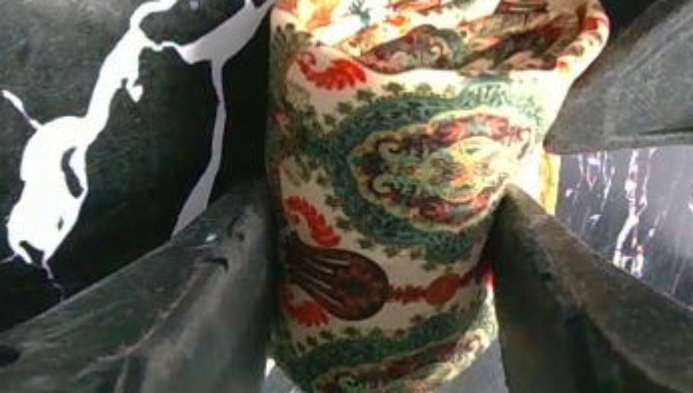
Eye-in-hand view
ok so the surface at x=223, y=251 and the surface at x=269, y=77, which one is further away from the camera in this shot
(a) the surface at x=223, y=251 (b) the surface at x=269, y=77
(b)

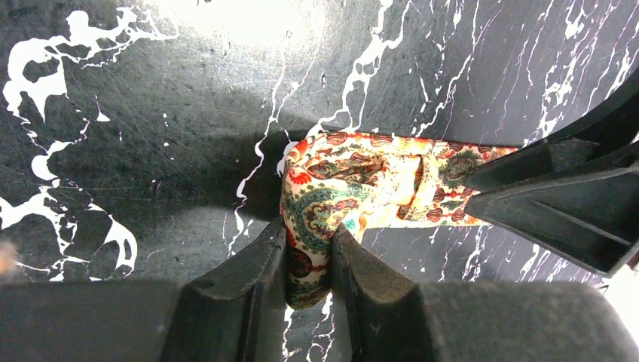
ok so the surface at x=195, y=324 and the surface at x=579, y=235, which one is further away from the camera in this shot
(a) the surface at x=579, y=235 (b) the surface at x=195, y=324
(a)

